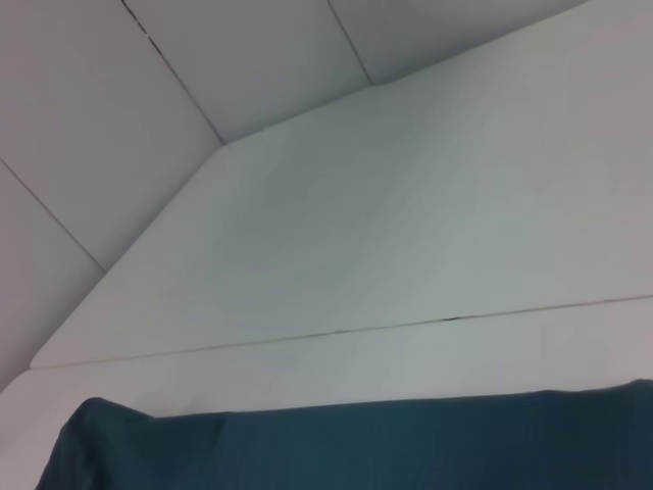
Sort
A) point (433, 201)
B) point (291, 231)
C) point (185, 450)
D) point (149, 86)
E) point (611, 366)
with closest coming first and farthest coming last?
1. point (611, 366)
2. point (185, 450)
3. point (433, 201)
4. point (291, 231)
5. point (149, 86)

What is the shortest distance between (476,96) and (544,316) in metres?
0.437

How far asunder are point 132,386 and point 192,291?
0.506ft

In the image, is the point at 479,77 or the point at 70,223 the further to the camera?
the point at 70,223

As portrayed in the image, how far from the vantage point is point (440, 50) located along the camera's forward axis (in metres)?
0.965

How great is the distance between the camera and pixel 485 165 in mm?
637

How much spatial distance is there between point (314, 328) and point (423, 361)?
0.463 feet

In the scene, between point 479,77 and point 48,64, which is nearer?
point 479,77

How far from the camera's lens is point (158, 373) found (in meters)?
0.668

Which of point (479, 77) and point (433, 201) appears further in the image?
point (479, 77)

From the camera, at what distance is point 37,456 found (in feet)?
2.207

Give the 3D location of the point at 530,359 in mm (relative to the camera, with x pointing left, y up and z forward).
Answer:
(-128, -73, 403)

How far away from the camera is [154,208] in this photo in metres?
1.175

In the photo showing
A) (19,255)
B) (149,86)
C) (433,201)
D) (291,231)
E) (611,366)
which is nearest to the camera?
(611,366)

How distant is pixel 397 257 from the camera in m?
0.588

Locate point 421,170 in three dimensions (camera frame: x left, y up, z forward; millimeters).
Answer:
(-103, 88, 706)

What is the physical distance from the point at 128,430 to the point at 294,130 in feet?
2.252

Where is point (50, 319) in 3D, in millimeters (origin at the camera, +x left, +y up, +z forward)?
(455, -115, 1009)

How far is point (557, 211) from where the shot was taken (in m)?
0.511

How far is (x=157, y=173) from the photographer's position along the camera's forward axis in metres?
1.185

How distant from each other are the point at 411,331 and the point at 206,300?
1.095 feet

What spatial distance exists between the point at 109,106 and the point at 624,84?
854 millimetres

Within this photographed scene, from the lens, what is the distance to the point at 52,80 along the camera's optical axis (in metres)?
1.038
